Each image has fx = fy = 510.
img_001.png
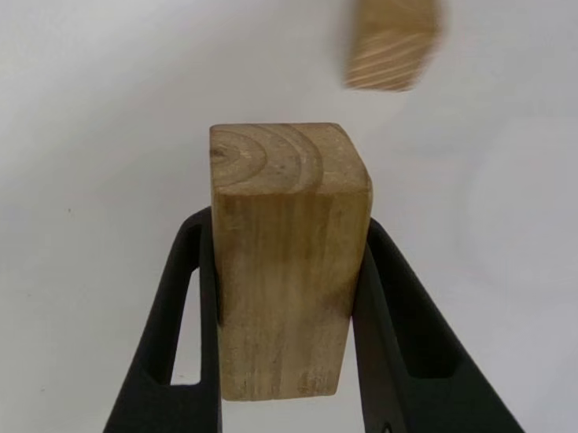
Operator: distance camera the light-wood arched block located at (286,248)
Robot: 9.6 centimeters
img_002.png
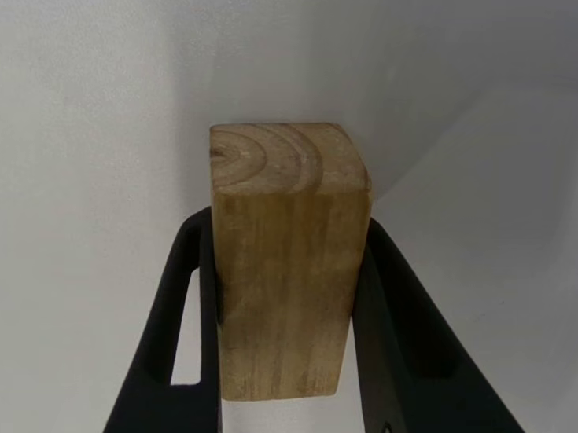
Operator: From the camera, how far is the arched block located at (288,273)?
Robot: 9.0 centimeters
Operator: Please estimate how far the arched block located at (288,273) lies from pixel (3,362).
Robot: 13.5 centimeters
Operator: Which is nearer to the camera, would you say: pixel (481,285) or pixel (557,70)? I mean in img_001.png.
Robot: pixel (557,70)
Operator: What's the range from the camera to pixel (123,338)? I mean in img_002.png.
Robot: 15.7 centimeters
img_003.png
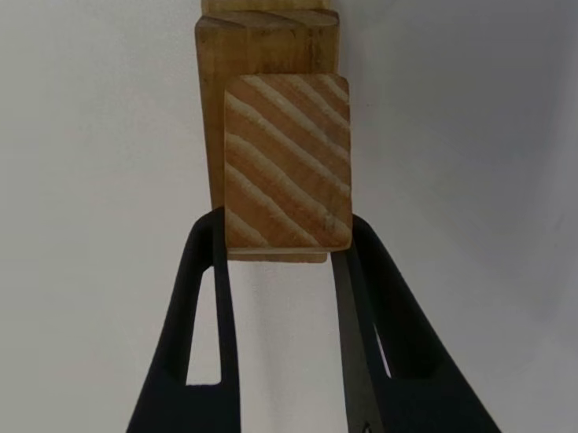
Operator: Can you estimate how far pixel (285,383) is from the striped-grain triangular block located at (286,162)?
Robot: 15.3 centimeters
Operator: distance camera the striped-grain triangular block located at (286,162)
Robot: 9.5 centimeters
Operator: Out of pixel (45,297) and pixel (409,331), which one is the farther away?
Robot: pixel (45,297)
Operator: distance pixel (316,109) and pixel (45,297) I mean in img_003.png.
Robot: 16.6 centimeters
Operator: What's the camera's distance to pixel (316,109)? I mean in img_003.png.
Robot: 9.4 centimeters
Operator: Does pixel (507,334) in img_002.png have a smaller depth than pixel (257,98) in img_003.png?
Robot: no
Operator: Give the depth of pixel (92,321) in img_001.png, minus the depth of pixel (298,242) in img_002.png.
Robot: 14.6 centimeters
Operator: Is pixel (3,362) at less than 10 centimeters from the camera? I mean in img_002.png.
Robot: no
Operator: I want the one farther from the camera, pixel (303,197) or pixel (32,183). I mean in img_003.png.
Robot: pixel (32,183)
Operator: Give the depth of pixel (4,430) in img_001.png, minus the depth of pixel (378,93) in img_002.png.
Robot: 14.8 centimeters
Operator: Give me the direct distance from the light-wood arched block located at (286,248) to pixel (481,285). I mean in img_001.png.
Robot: 17.3 centimeters
